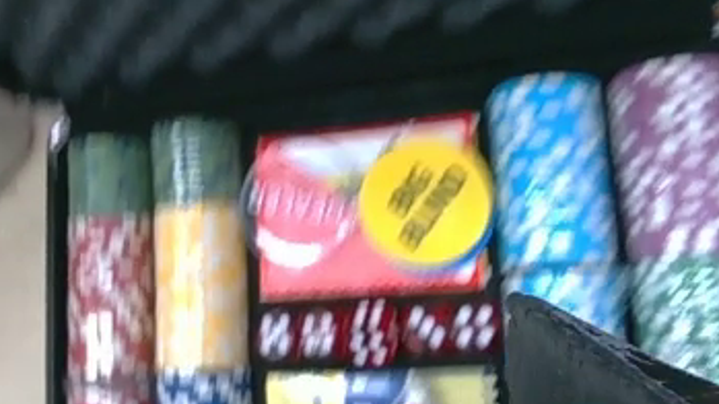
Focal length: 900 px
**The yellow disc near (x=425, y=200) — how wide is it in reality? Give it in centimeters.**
Approximately 5.0 cm.

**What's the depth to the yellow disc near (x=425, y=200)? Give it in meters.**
Approximately 0.339 m.

